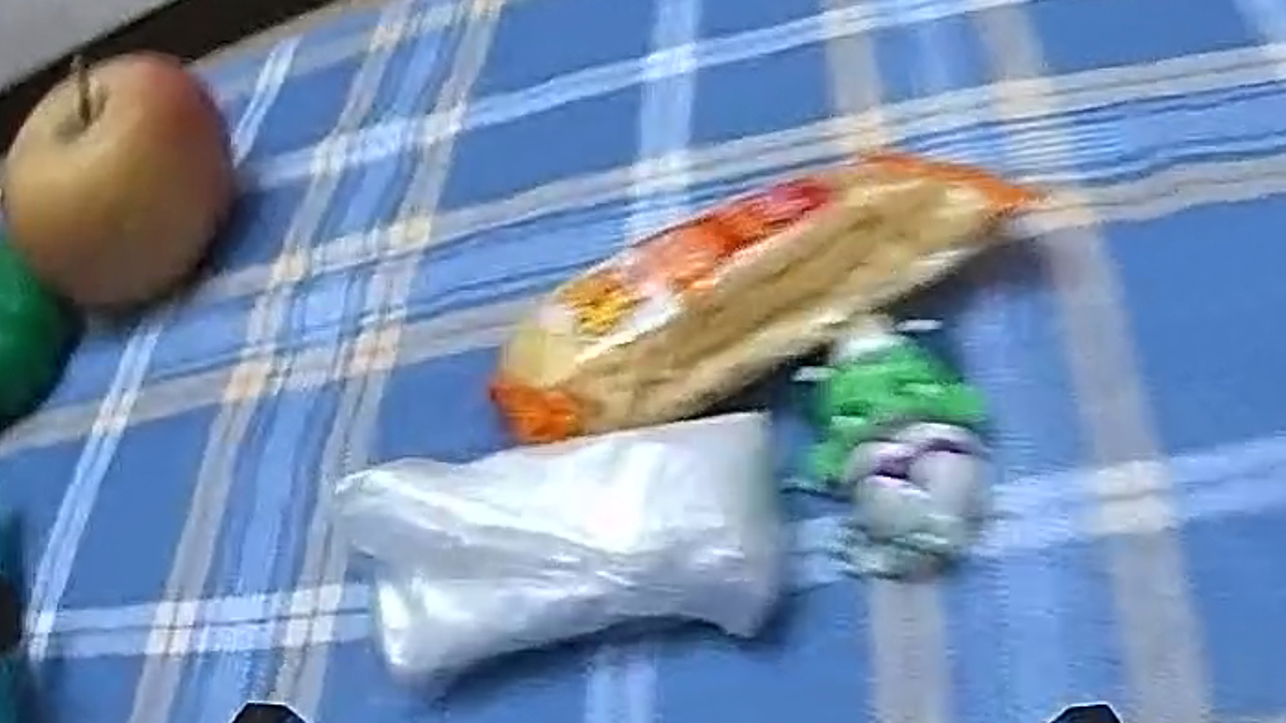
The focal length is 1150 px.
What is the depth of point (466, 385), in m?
0.236
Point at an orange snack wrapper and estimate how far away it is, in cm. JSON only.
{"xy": [734, 302], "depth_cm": 19.2}
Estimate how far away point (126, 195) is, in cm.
26.8
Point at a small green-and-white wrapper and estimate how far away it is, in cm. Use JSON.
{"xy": [900, 431], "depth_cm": 17.4}
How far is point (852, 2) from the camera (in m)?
0.282
